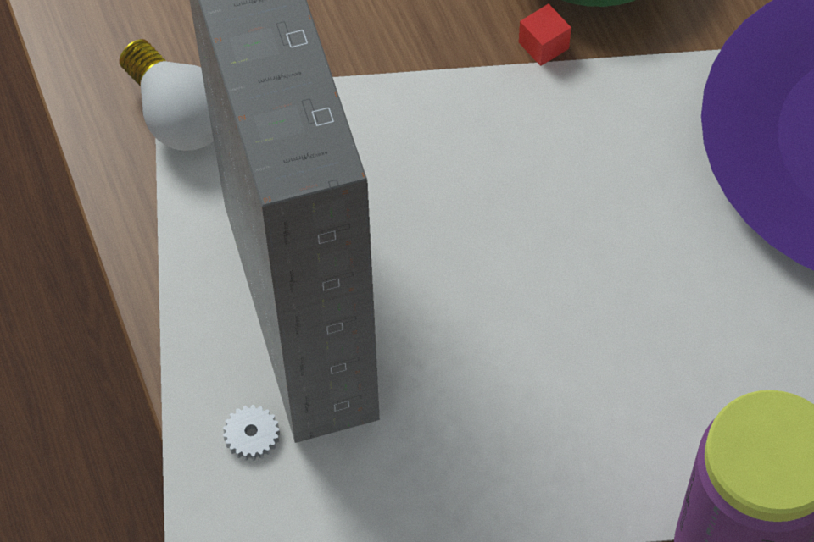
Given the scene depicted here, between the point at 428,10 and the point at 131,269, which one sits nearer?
the point at 131,269

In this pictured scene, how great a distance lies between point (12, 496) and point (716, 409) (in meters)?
1.000

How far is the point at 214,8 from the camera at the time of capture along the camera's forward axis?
108.5 centimetres

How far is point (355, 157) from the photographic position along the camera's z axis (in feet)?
3.408

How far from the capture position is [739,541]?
3.706ft

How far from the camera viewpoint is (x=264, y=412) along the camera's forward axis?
1281 millimetres

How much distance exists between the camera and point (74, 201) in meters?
2.245

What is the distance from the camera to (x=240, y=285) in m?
1.334

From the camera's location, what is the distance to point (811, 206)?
4.440 feet

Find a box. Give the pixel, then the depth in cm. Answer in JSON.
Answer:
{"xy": [293, 206], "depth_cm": 103.4}

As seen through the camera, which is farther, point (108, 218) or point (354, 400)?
point (108, 218)

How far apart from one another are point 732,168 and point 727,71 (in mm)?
78

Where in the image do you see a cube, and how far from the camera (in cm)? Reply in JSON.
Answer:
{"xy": [544, 35], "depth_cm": 140.0}

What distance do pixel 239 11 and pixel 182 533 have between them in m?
0.347

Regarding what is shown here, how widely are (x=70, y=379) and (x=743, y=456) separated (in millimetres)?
1162

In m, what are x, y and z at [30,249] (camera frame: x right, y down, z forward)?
(-0.411, -0.024, 2.216)

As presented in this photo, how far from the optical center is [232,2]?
1087mm

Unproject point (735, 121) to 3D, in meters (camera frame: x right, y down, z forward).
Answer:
(0.223, -0.102, 1.378)

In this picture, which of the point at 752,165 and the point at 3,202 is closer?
the point at 752,165
